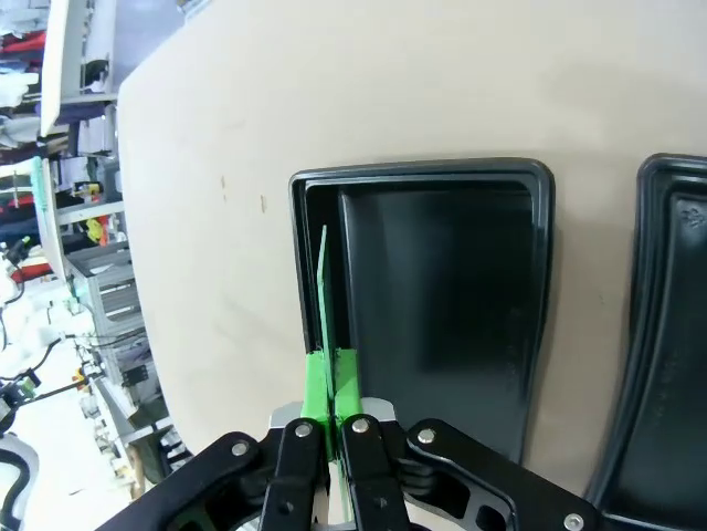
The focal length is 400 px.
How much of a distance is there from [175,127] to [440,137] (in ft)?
0.980

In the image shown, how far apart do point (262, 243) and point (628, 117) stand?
0.827 ft

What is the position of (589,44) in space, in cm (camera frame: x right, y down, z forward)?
(9.6, -9.4, 12.4)

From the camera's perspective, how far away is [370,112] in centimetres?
20.5

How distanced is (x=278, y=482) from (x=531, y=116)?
0.163m

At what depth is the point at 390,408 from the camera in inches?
4.80

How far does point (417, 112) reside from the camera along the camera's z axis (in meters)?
0.187

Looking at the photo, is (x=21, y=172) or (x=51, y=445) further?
(x=21, y=172)

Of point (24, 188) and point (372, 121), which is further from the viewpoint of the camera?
point (24, 188)

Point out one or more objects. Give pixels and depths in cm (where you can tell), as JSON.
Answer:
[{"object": "BCB", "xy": [325, 292]}, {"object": "black tray floor", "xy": [443, 300], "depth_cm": 20.0}]

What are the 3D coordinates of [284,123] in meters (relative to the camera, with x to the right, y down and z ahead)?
(-0.047, -0.101, 0.252)

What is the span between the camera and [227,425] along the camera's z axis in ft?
1.440

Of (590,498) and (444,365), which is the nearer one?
(590,498)

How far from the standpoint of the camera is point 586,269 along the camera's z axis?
0.495 ft

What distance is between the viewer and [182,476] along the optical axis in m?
0.085

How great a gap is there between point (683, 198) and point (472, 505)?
0.131 m

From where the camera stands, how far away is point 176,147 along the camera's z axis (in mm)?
367

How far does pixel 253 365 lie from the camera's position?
35.3cm
